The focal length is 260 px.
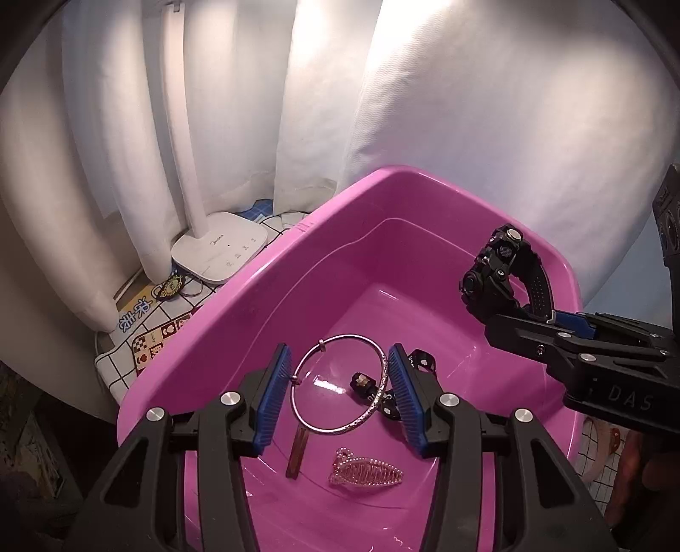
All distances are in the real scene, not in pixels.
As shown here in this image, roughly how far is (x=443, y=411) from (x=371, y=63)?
0.263 metres

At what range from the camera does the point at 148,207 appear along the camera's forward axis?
260mm

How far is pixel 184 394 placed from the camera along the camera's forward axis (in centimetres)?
12.1

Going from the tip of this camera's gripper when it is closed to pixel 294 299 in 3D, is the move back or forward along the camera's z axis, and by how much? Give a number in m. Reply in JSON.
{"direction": "forward", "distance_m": 0.075}

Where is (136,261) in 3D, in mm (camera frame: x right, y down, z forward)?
(-348, -40, 344)

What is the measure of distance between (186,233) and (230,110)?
0.222 m

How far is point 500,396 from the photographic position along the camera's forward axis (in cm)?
22.3

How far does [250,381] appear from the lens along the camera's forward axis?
8.8 centimetres

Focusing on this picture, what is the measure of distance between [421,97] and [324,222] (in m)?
0.157

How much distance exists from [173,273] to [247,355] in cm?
28.4

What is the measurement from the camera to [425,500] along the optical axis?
210 mm

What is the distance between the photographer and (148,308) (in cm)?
31.9

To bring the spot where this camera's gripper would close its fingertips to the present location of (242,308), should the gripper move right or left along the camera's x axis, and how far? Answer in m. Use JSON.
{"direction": "left", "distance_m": 0.058}

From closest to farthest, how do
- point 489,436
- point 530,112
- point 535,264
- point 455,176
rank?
point 489,436, point 535,264, point 530,112, point 455,176

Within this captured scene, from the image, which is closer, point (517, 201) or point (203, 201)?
point (517, 201)

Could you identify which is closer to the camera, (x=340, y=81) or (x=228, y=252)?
(x=340, y=81)

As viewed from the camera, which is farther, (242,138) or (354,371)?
(242,138)

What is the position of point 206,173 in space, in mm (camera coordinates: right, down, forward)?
(-206, -170, 337)

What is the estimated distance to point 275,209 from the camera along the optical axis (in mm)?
454

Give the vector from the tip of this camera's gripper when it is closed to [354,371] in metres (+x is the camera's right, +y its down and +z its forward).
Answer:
(0.017, 0.071, 0.175)

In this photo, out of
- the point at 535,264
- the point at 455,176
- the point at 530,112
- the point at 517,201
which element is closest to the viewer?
the point at 535,264

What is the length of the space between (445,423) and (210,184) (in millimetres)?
429

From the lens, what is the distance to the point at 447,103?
0.205m

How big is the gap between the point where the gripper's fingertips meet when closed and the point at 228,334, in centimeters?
6.8

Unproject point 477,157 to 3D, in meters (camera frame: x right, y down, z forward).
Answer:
(0.162, -0.151, 0.253)

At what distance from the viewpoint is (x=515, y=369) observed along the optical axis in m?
0.225

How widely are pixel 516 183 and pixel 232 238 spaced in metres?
0.419
